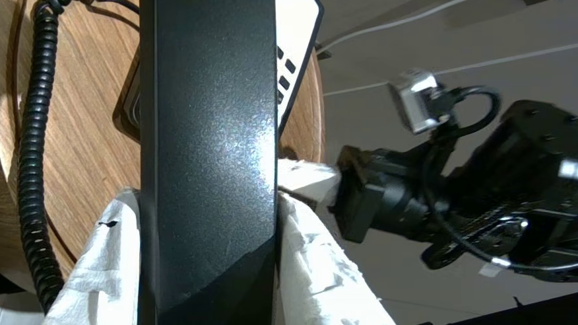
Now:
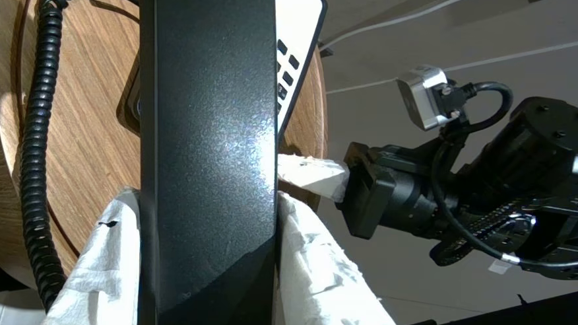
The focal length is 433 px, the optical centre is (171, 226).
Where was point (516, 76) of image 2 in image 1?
[517, 78]
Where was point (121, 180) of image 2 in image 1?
[117, 184]
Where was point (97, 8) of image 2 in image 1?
[94, 13]
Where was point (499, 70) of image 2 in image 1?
[498, 72]
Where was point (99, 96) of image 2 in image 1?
[95, 102]
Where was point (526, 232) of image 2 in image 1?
[517, 235]
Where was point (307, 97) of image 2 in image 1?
[304, 100]
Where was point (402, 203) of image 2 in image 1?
[393, 207]
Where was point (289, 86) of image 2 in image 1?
[286, 90]
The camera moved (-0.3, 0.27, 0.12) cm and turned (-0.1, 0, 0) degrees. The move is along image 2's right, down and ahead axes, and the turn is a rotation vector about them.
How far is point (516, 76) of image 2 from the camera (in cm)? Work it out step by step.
Same point in image 1: (517, 78)
Lens distortion: small
Corrected for the turn = (517, 78) rotated by (0.1, 0, 0) degrees = (517, 77)
Parallax in x = 517 − 516 = 1 px, too small to triangulate
Depth ≈ 83.2 cm
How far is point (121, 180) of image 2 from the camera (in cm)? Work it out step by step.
Same point in image 1: (117, 184)
Lens distortion: small
Corrected for the turn = (117, 184) rotated by (0.1, 0, 0) degrees = (117, 183)
Parallax in x = 117 − 121 = -4 px, too small to triangulate
Depth ≈ 31.7 cm
